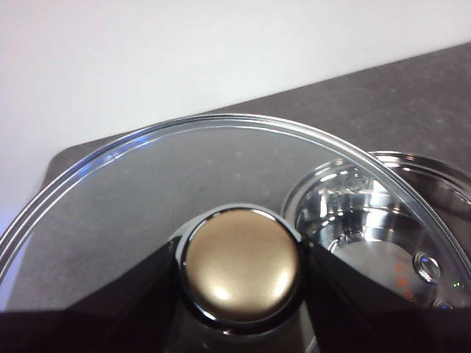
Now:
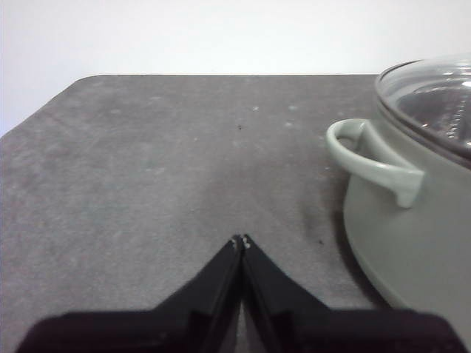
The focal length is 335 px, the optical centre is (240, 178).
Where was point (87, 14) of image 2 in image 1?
[43, 109]
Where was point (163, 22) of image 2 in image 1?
[111, 98]
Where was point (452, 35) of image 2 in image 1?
[355, 41]
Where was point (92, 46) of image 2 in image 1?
[55, 132]
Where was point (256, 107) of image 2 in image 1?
[210, 161]
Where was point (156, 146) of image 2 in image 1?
[143, 229]
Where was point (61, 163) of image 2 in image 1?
[79, 268]
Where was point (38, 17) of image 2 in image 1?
[1, 123]
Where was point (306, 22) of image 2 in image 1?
[232, 66]
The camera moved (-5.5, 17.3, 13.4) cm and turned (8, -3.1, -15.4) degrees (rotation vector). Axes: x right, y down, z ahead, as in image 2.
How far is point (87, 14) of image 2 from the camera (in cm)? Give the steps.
Match in image 1: (43, 109)
Lens distortion: small
Corrected for the turn = (43, 109) rotated by (-8, 3.1, 15.4) degrees = (89, 113)
Parallax in y = 113 − 14 = 99 px
Pixels from centre = 113 − 178 = -65 px
Depth = (focal length × move down − pixels from centre × move ahead) ÷ parallax = (335 × 17.3 − (-65) × 13.4) ÷ 99 = (5795.5 − (-871)) ÷ 99 = 6666.5 ÷ 99 = 67.3 cm
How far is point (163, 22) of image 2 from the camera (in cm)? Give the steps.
Match in image 1: (111, 98)
Lens distortion: small
Corrected for the turn = (111, 98) rotated by (-8, 3.1, 15.4) degrees = (153, 119)
Parallax in y = 119 − 22 = 97 px
Pixels from centre = 119 − 178 = -59 px
Depth = (focal length × move down − pixels from centre × move ahead) ÷ parallax = (335 × 17.3 − (-59) × 13.4) ÷ 97 = (5795.5 − (-790.6)) ÷ 97 = 6586.1 ÷ 97 = 67.9 cm
